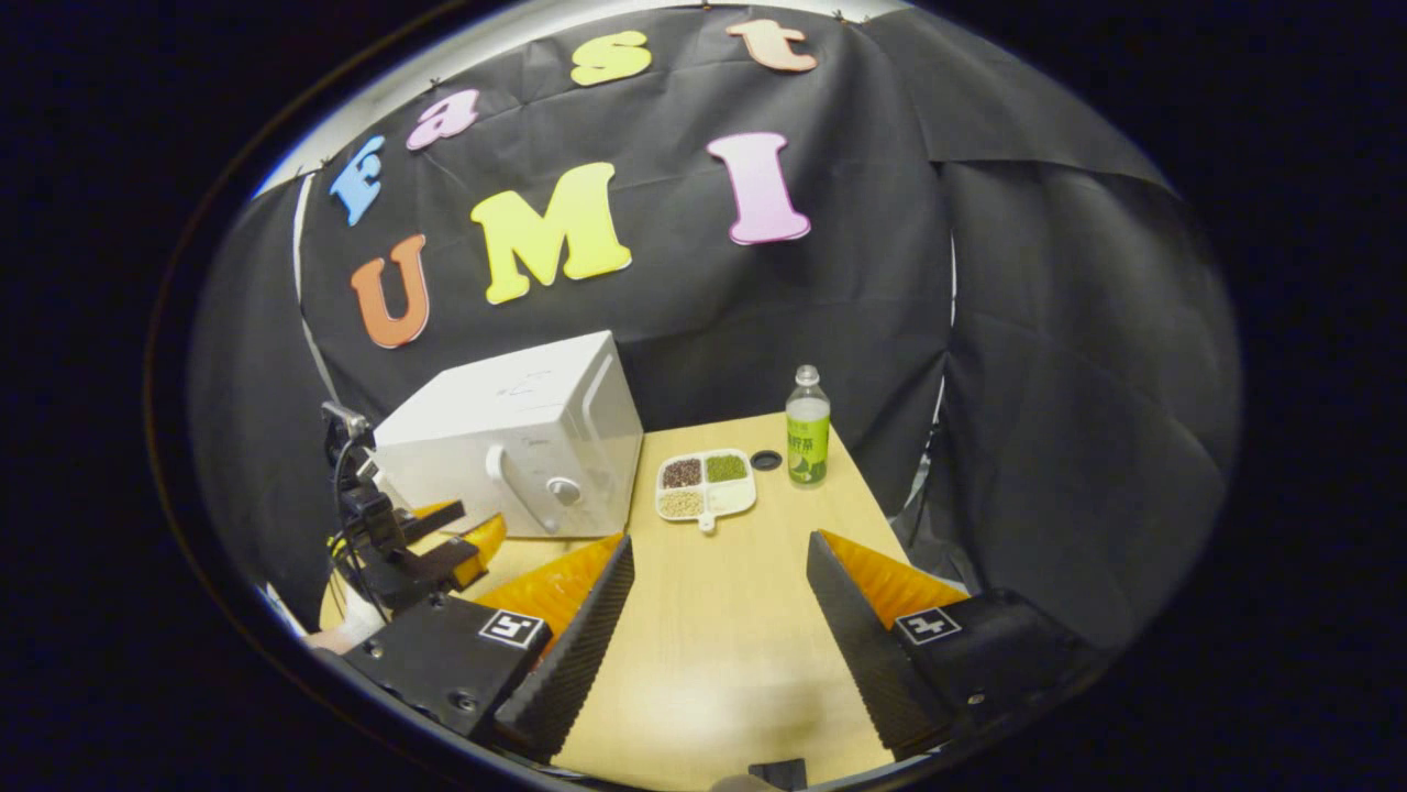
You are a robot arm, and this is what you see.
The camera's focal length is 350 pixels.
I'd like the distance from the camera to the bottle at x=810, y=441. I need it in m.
0.470 m.
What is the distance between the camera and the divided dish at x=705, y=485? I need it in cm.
56.1 cm.
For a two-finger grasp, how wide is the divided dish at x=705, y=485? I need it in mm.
165 mm.
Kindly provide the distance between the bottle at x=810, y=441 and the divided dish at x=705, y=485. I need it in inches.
7.7 in.
